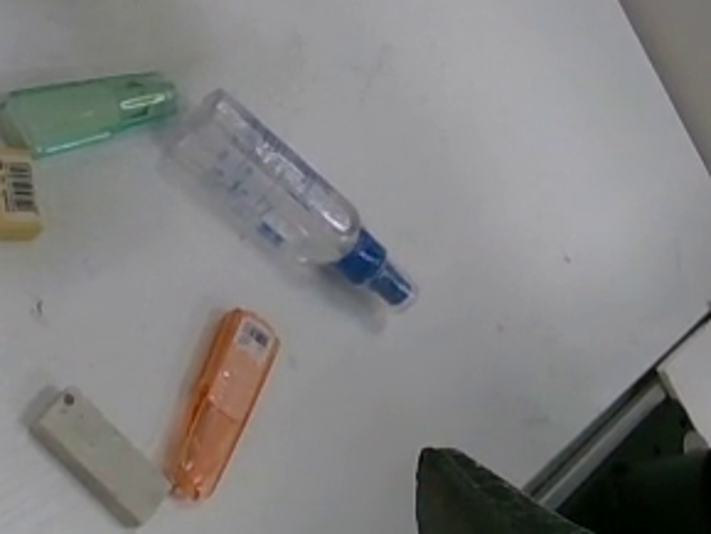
Tell me which of pixel <631, 84> and pixel <338, 235> is more distant from the lens.
pixel <631, 84>
I want the one farther from the camera, pixel <702, 463> or pixel <640, 40>.
pixel <640, 40>
Given pixel <161, 424> and pixel <581, 522>, return the one farther from the camera.
pixel <581, 522>
How far off is pixel <262, 222> from whoever took this picture?
approximately 436 mm
If I drew a straight line from pixel <640, 40> to pixel <262, 222>, how long would it be?
approximately 448 mm
How far apart, point to point, are pixel <581, 522> and pixel <631, 84>?
approximately 349 mm
